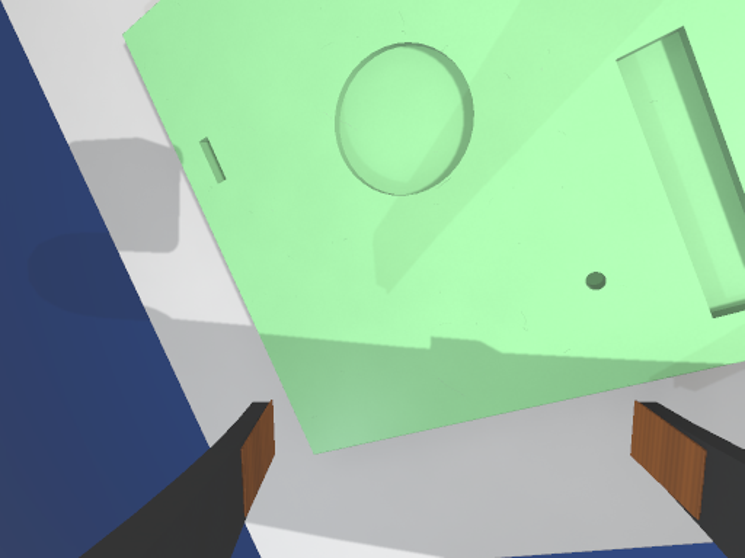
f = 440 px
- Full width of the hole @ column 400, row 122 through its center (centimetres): 4.7 centimetres
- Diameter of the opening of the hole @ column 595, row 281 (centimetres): 0.6 centimetres
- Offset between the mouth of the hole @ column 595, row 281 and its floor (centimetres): 0.7 centimetres
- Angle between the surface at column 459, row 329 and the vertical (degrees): 90 degrees
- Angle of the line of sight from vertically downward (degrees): 24 degrees
